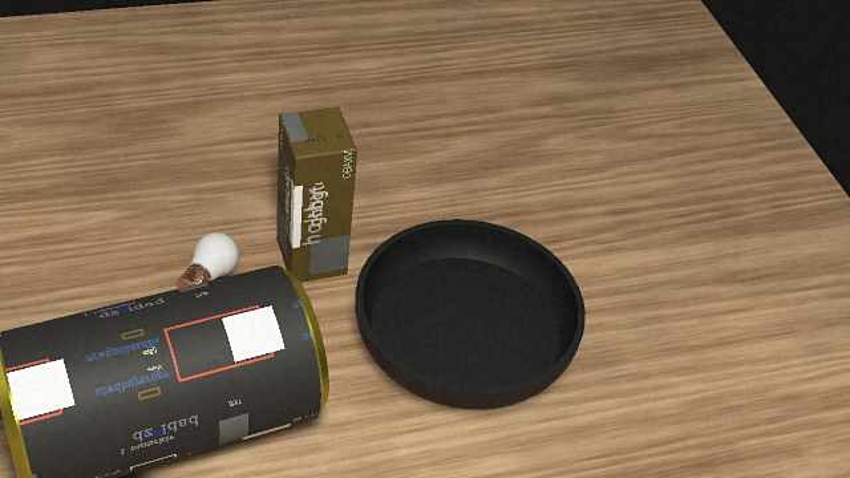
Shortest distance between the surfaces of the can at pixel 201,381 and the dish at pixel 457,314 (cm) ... 3
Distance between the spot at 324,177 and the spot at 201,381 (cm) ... 11
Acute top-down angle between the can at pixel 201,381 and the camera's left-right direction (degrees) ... 24
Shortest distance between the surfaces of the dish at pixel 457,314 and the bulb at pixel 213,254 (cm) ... 6
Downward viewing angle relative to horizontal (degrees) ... 45
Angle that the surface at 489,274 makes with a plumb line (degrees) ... 90
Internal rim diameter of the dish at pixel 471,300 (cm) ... 10
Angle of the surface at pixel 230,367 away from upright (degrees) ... 47
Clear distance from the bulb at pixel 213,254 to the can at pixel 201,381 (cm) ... 3
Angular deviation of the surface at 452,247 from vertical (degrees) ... 26
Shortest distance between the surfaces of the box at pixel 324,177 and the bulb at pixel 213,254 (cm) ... 2
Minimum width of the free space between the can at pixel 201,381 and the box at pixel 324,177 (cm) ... 3
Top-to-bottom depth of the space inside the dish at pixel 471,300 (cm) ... 2
